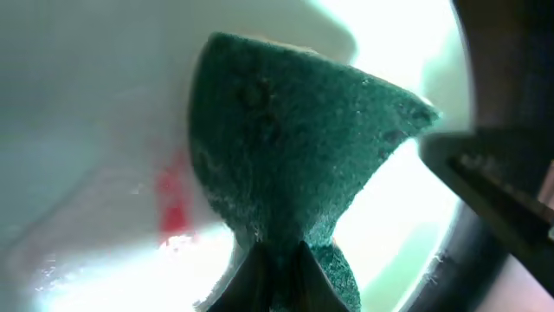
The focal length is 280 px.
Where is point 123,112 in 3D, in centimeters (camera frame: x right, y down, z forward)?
(-4.6, -1.3, 8.3)

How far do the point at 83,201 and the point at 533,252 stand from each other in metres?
0.16

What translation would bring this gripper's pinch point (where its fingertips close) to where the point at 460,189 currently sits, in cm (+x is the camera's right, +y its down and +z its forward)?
(8.6, -1.8, 3.6)

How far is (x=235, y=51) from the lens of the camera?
0.09m

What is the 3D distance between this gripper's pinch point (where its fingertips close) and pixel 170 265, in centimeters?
3.9

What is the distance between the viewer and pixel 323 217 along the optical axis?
0.09m

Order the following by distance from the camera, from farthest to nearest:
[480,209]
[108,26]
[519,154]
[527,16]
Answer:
[519,154]
[527,16]
[480,209]
[108,26]

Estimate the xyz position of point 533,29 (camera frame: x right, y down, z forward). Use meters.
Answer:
(0.160, -0.079, 0.175)

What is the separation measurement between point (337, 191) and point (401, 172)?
0.233 ft

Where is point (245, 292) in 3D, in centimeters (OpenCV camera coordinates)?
(-0.7, 3.0, 6.1)

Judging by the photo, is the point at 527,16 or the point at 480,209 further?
the point at 527,16

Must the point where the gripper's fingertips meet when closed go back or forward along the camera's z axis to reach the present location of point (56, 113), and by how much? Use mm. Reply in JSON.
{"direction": "back", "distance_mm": 19}

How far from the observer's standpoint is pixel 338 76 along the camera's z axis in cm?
9.1

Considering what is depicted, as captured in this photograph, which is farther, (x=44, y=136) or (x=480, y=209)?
(x=480, y=209)

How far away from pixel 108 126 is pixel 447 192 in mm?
188

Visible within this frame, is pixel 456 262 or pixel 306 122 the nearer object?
pixel 306 122

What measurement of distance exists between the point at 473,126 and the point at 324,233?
135 mm

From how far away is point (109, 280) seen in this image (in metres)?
0.09

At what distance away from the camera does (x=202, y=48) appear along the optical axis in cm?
8.7

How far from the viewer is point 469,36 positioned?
0.15m

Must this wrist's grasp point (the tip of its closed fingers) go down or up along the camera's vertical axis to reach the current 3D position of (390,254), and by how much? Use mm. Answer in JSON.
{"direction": "down", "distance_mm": 23}

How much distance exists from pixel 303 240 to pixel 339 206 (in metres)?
0.02

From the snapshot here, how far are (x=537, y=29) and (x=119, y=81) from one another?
0.24m

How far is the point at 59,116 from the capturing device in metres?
0.08

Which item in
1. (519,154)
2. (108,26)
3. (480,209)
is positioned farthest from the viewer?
(519,154)

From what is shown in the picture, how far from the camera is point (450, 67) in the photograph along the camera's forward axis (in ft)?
0.49

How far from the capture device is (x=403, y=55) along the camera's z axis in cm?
13.2
